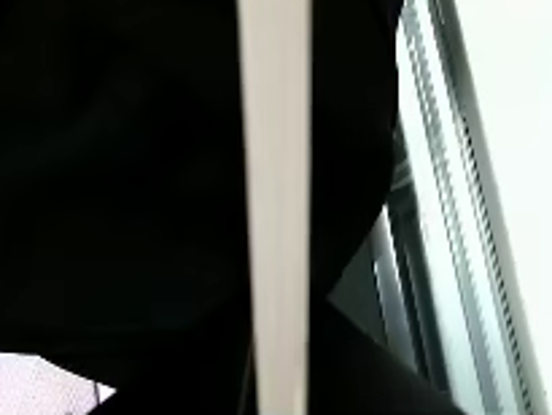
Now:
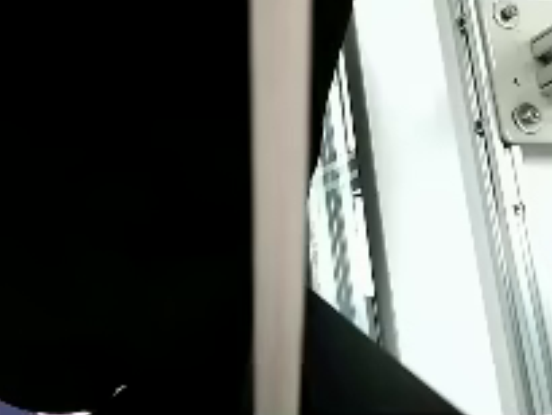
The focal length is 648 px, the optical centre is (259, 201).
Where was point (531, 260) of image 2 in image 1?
out of view
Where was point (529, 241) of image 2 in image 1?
out of view
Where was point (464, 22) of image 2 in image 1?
out of view
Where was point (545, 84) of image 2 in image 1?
out of view
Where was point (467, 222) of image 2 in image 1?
out of view
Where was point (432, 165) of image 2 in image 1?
[551, 106]
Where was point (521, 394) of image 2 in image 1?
out of view
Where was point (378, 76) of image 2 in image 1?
[480, 16]
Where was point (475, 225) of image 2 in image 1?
out of view
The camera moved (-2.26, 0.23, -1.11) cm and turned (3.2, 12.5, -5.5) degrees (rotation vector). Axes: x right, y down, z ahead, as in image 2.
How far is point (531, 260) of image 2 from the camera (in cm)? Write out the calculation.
In image 1: out of view, so can't triangulate
Estimated depth ≈ 38.8 cm
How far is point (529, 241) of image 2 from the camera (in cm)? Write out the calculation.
In image 1: out of view, so can't triangulate
Estimated depth ≈ 38.9 cm
